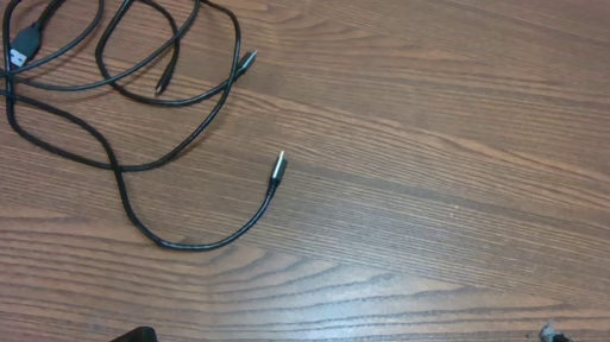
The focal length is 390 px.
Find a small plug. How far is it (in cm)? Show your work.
Pixel: (25, 45)
Opposite edges: (11, 59), (40, 30)
Size in the image = sqrt((40 - 11)^2 + (59 - 30)^2) = 41 px
Actual size: about 3.7 cm
Depth = focal length * actual size / size in the image = 390 * 3.7 / 41 = 35.2 cm
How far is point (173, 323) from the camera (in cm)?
30.5
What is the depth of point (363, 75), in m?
0.430
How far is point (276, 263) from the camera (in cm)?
33.8
